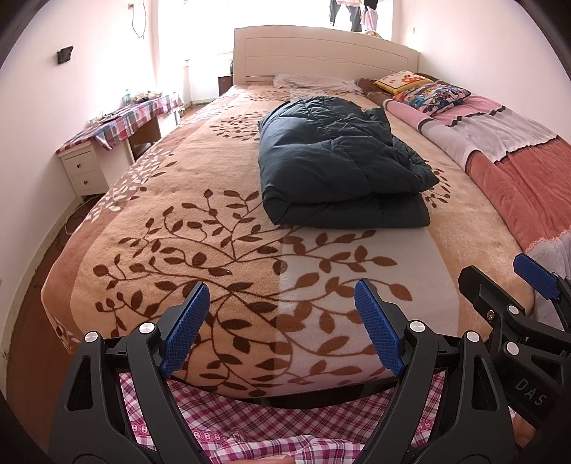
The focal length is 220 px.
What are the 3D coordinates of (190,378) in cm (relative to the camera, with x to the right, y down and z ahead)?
(-11.7, 18.8, 20.9)

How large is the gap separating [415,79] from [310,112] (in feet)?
4.764

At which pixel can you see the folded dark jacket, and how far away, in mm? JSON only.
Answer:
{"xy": [335, 168], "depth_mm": 267}

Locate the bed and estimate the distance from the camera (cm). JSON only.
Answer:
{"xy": [143, 214], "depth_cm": 34.7}

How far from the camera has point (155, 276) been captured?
0.822 ft

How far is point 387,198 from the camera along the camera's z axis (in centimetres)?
30.7

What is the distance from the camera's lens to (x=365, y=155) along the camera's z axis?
0.886 feet

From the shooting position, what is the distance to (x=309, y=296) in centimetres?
24.2

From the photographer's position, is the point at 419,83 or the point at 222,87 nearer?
the point at 419,83

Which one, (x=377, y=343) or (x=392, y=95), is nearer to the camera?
(x=377, y=343)

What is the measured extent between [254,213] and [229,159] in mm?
211

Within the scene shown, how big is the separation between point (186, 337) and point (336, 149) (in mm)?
281

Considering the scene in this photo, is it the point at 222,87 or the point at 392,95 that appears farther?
the point at 222,87

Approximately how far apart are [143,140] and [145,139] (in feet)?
0.102

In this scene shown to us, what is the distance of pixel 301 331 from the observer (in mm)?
221

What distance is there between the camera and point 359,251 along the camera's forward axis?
293 millimetres

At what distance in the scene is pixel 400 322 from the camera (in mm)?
77

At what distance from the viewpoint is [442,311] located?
22.2 centimetres

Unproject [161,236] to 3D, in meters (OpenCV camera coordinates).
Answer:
(-0.193, 0.011, 0.306)
